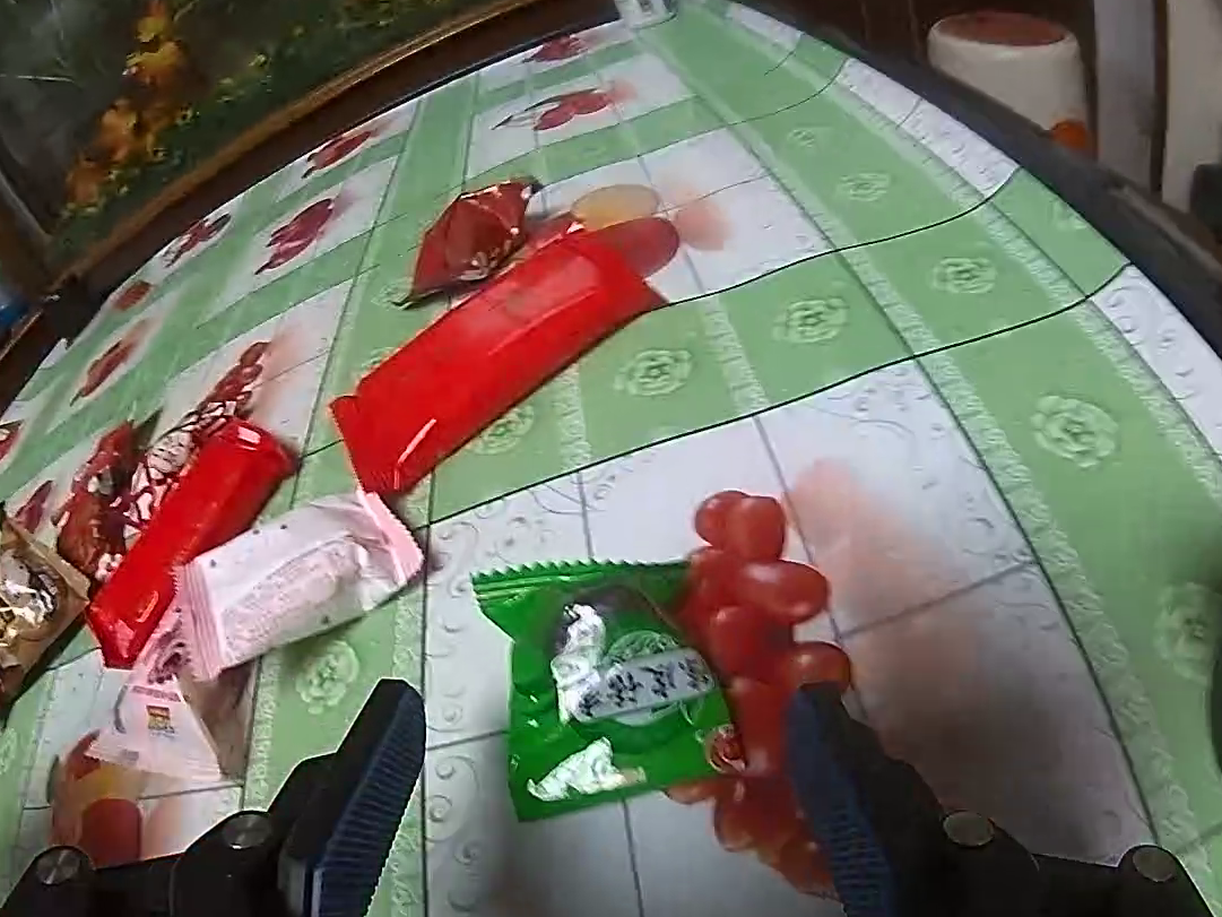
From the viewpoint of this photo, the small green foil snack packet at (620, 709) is 0.126 m away.
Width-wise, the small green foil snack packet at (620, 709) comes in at 0.038 m.
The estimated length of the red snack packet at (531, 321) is 0.111 m.
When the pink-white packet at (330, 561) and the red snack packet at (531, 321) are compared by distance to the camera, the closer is the pink-white packet.
